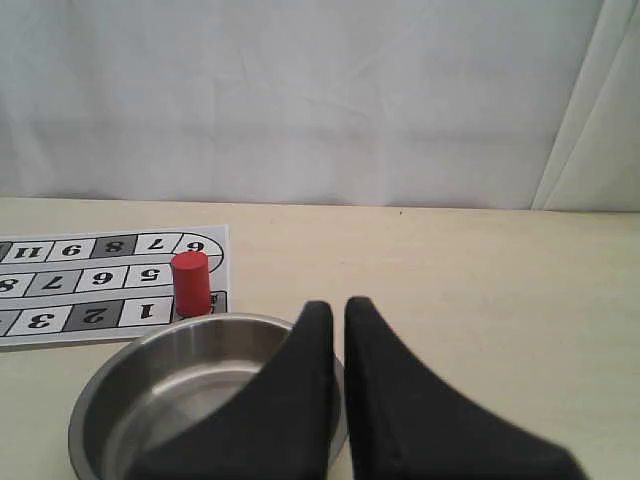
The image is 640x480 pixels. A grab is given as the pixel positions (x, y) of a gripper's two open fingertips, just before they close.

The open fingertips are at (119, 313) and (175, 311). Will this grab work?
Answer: No

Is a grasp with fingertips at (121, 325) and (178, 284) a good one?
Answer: No

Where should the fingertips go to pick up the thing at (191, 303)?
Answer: [[161, 290], [221, 283]]

